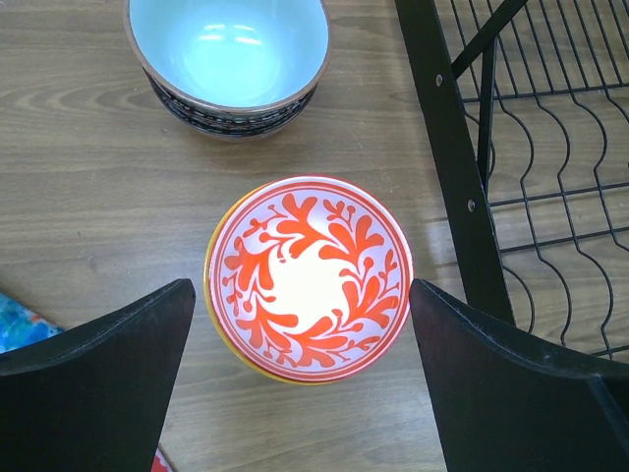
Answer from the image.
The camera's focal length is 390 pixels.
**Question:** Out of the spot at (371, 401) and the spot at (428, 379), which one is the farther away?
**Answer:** spot at (371, 401)

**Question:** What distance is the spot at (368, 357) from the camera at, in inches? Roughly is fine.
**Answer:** 8

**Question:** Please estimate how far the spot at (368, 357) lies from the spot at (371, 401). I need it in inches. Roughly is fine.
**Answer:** 4

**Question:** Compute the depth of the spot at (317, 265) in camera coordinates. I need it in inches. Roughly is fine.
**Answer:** 10

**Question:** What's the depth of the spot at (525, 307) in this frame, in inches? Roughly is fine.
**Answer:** 12

